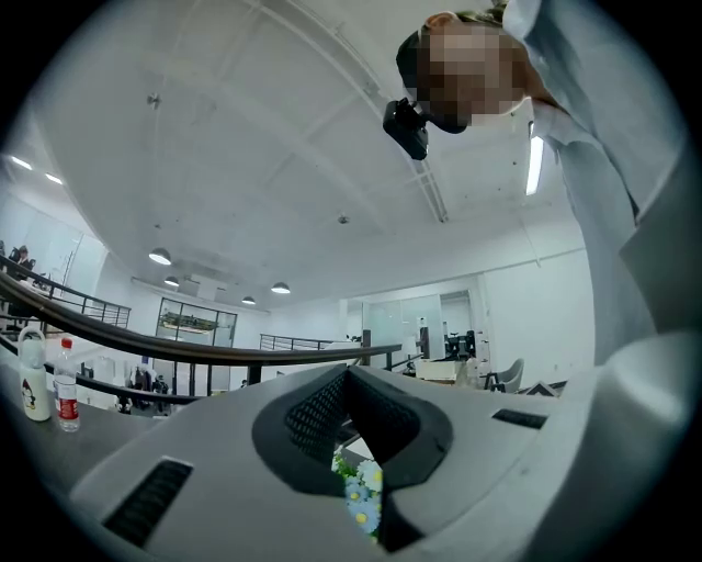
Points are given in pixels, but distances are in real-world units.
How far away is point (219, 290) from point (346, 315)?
537.7 centimetres

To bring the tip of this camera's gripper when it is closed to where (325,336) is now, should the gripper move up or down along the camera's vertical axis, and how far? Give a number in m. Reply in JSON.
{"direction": "down", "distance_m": 1.692}

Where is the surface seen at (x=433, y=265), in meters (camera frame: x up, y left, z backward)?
(0.322, -1.673, -3.142)

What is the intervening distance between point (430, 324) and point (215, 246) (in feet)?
23.133

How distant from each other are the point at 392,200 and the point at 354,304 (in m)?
4.167

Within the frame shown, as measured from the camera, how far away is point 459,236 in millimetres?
2916

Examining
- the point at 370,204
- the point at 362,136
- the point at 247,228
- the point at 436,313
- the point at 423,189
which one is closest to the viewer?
the point at 362,136

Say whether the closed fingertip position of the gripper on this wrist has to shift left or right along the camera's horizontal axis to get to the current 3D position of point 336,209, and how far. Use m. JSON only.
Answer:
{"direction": "left", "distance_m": 0.331}

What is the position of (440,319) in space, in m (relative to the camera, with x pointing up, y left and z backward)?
(-1.157, -2.631, -4.475)

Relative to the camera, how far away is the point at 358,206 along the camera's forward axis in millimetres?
3120

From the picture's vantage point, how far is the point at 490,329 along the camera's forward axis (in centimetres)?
233.0

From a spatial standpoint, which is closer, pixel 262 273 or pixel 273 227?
pixel 273 227

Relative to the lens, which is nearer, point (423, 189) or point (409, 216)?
point (423, 189)

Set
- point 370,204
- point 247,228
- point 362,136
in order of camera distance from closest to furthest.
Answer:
point 362,136 → point 370,204 → point 247,228

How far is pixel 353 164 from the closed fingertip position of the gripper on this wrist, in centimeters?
295.2

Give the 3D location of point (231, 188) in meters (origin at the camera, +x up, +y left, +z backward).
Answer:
(1.827, 2.348, -2.586)

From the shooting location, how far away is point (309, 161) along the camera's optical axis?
217.0cm

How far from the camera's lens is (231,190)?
8.649 feet

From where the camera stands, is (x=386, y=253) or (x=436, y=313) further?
(x=436, y=313)

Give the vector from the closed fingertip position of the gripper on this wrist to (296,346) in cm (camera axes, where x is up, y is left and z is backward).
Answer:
(-227.8, 195.0, -538.7)

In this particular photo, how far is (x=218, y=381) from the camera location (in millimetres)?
5513

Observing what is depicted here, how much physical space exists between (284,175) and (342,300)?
3.529m

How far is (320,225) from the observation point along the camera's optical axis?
3707mm

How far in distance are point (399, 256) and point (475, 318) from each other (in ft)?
9.008

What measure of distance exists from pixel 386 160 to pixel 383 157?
0.273 ft

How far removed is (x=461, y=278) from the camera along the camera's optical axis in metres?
2.853

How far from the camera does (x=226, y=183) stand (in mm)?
2470
